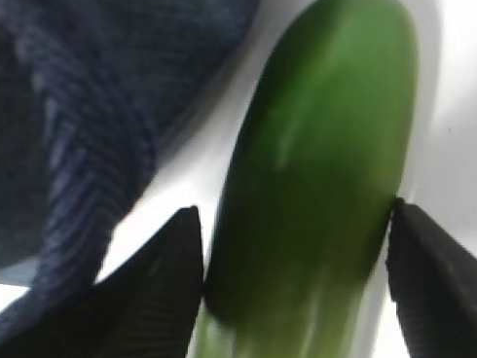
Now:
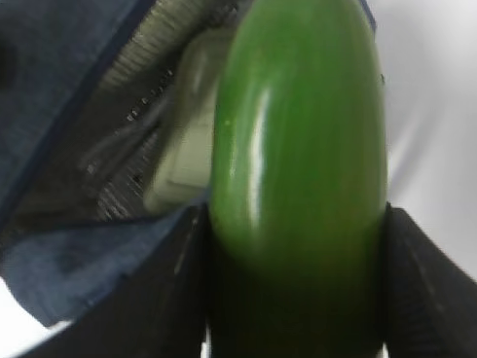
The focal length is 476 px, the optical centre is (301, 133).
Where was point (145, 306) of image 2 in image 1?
on the gripper
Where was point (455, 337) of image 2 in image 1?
on the gripper
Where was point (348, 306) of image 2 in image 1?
moved
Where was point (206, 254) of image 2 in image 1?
on the gripper
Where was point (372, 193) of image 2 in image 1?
moved
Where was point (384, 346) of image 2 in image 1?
on the gripper
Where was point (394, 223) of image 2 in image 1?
on the gripper
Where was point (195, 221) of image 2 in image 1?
on the gripper
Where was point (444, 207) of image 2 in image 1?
out of view
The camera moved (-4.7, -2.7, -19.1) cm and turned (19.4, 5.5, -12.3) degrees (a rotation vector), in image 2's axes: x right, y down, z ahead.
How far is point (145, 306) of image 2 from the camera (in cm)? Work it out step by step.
Match in image 1: it moves with the camera, so can't triangulate
Depth: about 7.5 cm
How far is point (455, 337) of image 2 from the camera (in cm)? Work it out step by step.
Match in image 1: it moves with the camera, so can't triangulate
Depth: about 6.6 cm
